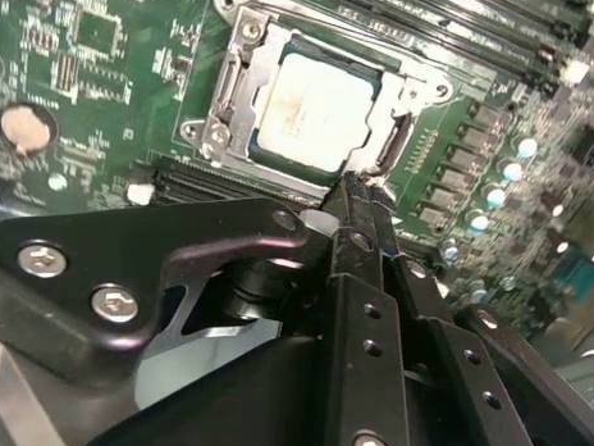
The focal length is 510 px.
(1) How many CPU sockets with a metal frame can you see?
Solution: One.
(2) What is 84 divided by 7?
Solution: 12.
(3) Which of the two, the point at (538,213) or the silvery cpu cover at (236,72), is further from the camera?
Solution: the point at (538,213)
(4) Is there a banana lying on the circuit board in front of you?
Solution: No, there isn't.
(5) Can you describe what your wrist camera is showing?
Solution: I'm looking at a green circuit board with a processor held in a metal socket frame, surrounded by long dark slots and many small electronic components. My black gripper, with visible screws, fills much of the lower part of the view, and its tip is near the socket.
